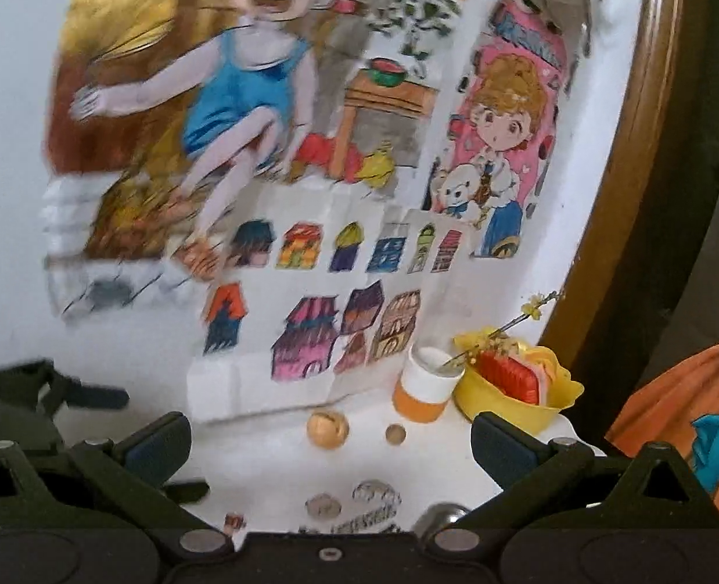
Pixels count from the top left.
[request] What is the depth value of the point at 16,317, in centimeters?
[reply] The camera is 28.5 cm from the point at 16,317.
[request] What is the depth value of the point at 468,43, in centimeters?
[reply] The camera is 42.9 cm from the point at 468,43.
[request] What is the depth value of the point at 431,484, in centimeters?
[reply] The camera is 50.2 cm from the point at 431,484.
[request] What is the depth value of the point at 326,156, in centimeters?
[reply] The camera is 39.9 cm from the point at 326,156.
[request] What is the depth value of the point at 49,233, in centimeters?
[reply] The camera is 27.6 cm from the point at 49,233.
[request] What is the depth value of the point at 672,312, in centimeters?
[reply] The camera is 71.5 cm from the point at 672,312.
